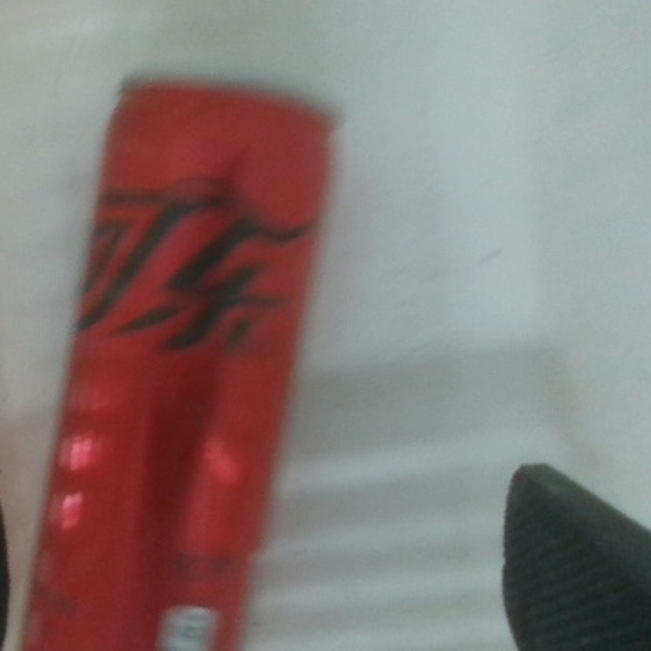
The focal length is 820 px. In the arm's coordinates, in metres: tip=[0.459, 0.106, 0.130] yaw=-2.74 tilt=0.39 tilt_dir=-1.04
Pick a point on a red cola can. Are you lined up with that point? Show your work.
Red cola can: at (212, 196)
Going straight down, the gripper lands at: (267, 458)
Offset right in the picture ≈ -0.009 m
Offset up in the picture ≈ 0.057 m
Picture right, in the arm's axes = (cos(yaw), sin(yaw)) = (cos(-2.74), sin(-2.74)) = (-0.920, -0.391)
Picture up, in the arm's axes = (-sin(yaw), cos(yaw)) = (0.391, -0.920)
Move = offset right × picture right + offset up × picture up = -0.009 × (-0.920, -0.391) + 0.057 × (0.391, -0.920) = (0.031, -0.049) m
New position = tip + move = (0.459, 0.106) + (0.031, -0.049) = (0.490, 0.057) m
Length of the move = √(0.031² + (-0.049)²) = 0.058 m
Lined up (within 0.02 m)? 0.058 ≥ 0.02, so no
